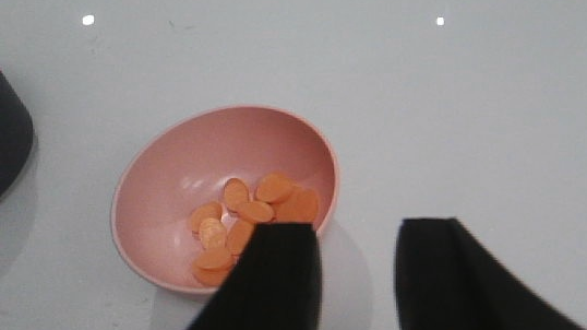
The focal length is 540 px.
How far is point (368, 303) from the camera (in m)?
0.33
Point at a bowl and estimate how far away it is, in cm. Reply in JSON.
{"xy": [180, 172], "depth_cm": 37.5}
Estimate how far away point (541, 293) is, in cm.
33.0
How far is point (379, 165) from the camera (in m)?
0.40
